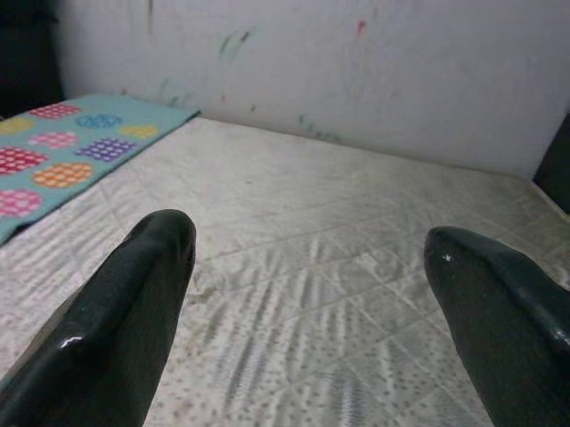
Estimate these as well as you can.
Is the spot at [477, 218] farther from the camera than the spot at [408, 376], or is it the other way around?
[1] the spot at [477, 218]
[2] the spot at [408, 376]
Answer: 1
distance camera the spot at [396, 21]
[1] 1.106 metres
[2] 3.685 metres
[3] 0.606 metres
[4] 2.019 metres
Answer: 1
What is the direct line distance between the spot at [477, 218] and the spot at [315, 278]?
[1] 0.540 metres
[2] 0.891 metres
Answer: 1
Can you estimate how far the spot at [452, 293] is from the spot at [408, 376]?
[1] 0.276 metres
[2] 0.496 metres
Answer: 2
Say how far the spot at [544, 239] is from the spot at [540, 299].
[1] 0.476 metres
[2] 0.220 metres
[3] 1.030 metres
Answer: 3
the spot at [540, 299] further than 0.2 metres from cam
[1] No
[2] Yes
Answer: 1
